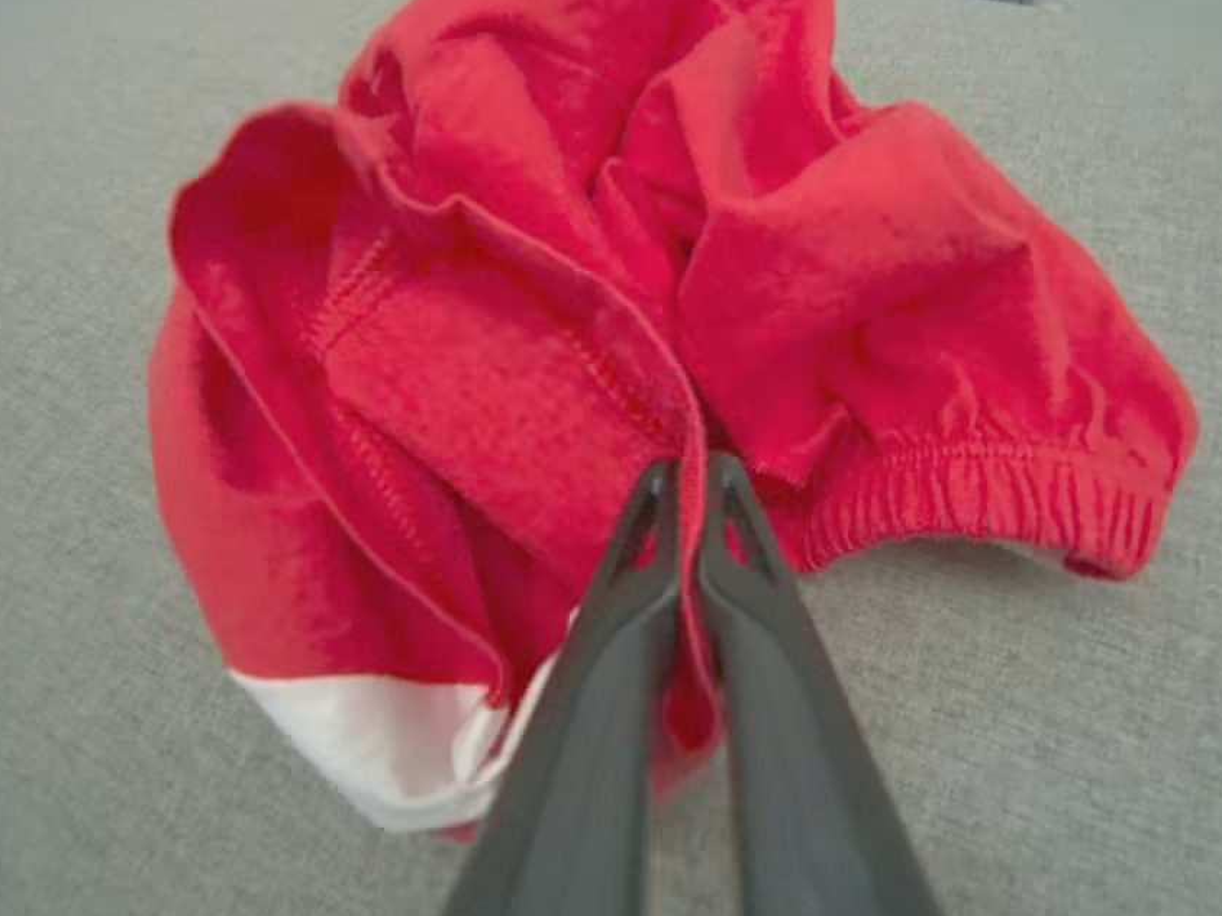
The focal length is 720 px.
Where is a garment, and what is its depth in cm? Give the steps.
Position in the image: (547, 263)
Endpoints: (265, 710), (950, 124)
Span in pixels = √((950 - 265)² + (710 - 124)²) = 901 px
Physical span ≈ 14.9 cm
Depth = focal length · physical span / span in pixels = 720 · 14.9 / 901 = 11.9 cm
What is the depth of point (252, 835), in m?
0.141
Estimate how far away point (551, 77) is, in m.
0.127
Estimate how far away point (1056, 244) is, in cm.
13.2
